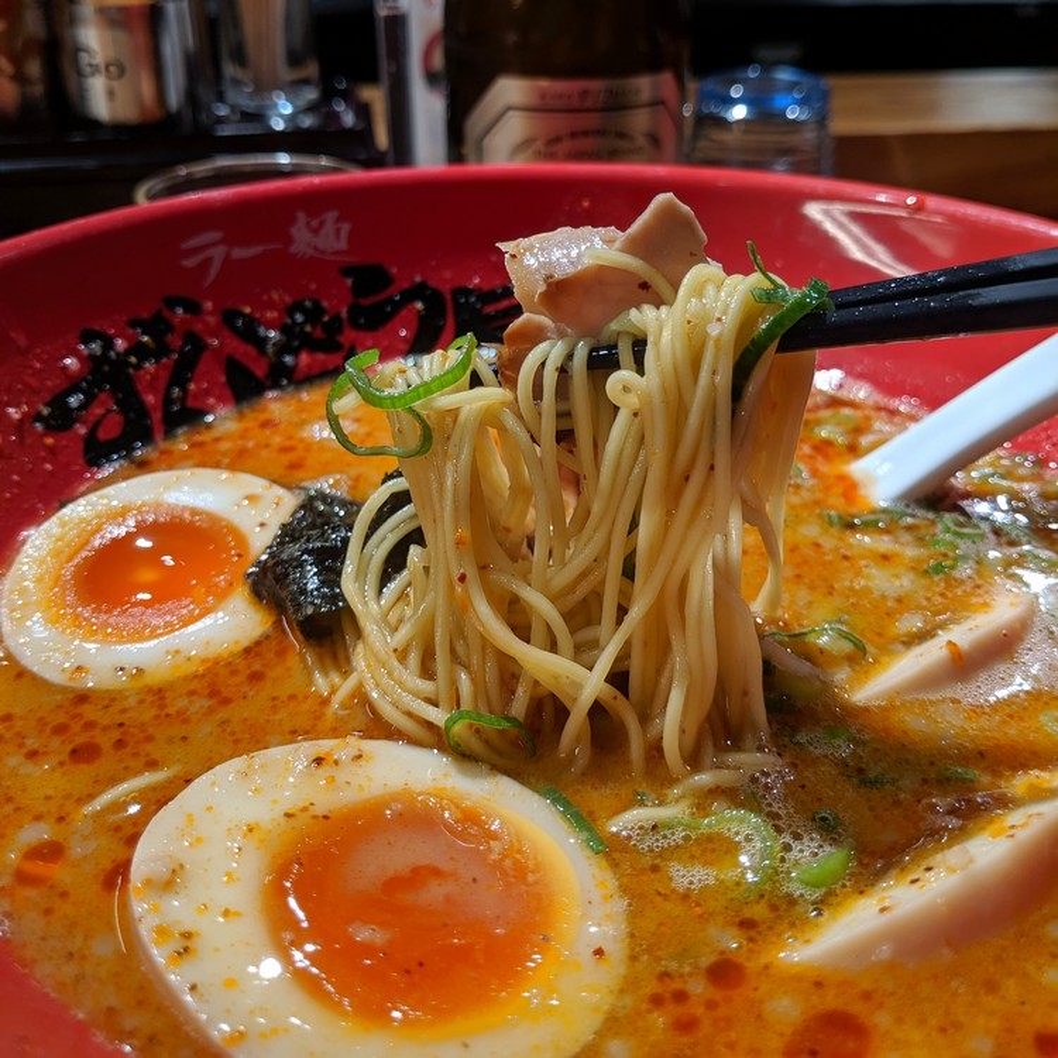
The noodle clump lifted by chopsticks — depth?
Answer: 26.1 cm
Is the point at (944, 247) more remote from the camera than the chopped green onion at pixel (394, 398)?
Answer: yes
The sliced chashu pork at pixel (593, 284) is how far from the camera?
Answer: 24.9 cm
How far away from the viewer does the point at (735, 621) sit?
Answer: 26.4 cm
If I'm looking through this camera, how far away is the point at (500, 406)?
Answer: 25.3 cm
